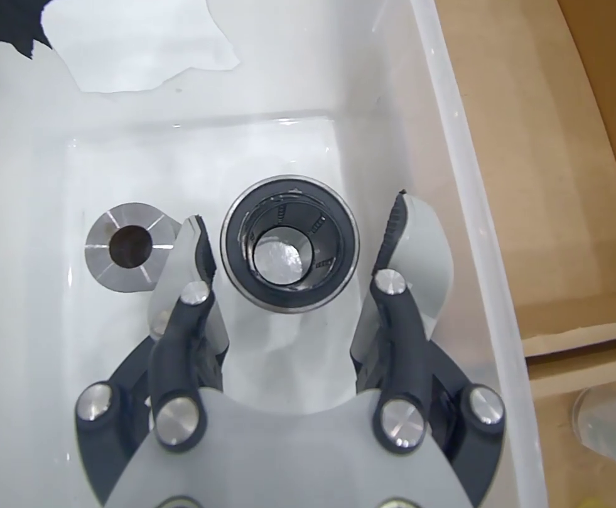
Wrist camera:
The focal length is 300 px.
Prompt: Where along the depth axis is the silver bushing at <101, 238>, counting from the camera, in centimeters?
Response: 12.3 centimeters

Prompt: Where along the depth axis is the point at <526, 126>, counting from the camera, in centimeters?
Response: 20.3 centimeters

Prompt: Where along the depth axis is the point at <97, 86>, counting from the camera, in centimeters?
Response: 13.7 centimeters

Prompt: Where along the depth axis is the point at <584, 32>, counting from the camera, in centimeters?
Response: 20.8 centimeters

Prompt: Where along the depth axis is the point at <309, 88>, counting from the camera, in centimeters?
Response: 16.4 centimeters

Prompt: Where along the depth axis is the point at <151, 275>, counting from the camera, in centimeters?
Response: 12.4 centimeters

